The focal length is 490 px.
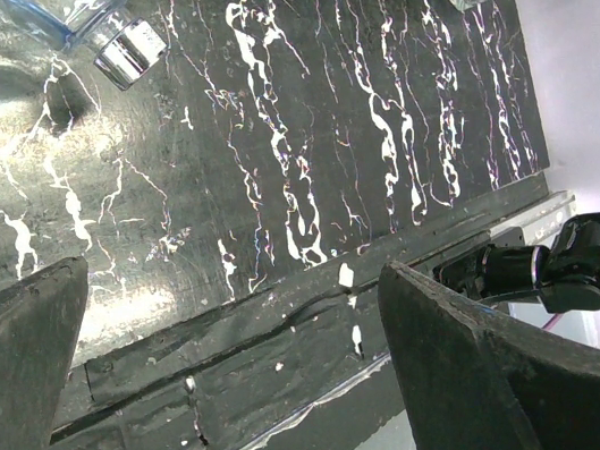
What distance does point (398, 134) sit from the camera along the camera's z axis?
50.4 cm

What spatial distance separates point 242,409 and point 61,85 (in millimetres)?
248

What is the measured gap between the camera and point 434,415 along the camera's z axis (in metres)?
0.114

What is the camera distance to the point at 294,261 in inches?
15.45

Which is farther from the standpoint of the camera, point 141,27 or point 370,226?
point 370,226

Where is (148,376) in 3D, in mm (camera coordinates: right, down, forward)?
(-97, 97, 304)

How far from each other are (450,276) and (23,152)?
1.433ft

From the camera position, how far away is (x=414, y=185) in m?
0.516

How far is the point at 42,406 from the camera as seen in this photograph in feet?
0.365

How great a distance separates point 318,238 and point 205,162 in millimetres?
122

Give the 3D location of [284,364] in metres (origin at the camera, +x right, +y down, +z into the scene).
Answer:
(-0.013, 0.107, 0.379)

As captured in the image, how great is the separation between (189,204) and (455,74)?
403mm

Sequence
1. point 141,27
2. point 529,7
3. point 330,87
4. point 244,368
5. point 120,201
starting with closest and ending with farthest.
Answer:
point 141,27
point 120,201
point 244,368
point 330,87
point 529,7

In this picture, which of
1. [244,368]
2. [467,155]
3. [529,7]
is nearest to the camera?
[244,368]

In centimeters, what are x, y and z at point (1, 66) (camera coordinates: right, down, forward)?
(-16.5, -8.8, 25.0)

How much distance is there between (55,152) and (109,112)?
4.4cm

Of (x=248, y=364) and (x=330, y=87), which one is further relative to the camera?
(x=330, y=87)

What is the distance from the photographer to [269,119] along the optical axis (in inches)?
15.16

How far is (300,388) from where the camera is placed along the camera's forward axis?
1.270 feet

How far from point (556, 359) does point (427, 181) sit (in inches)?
18.31

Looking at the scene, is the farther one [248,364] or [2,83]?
[248,364]

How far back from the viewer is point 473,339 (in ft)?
0.315

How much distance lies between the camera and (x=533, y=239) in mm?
695
